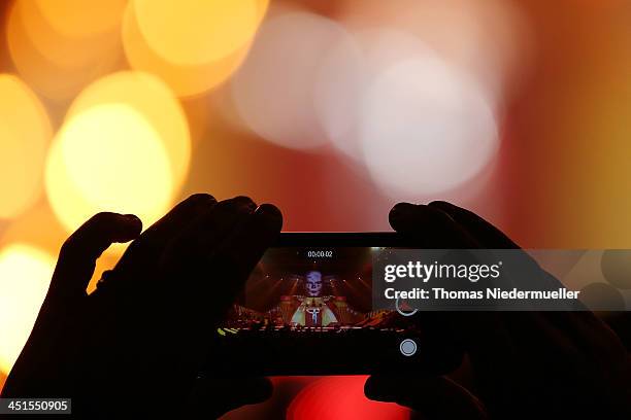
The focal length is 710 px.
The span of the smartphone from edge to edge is 5.9 cm.
